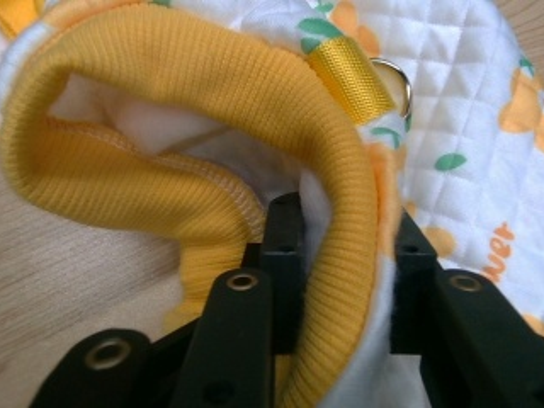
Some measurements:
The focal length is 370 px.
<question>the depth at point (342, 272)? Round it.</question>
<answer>~7 centimeters</answer>
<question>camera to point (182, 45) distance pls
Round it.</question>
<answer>~8 centimeters</answer>
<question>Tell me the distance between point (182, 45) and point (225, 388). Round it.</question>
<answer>~6 centimeters</answer>
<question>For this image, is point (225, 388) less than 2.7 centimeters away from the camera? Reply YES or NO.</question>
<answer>NO</answer>
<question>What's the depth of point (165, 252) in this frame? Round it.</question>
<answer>~10 centimeters</answer>
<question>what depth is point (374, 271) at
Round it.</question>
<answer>~7 centimeters</answer>
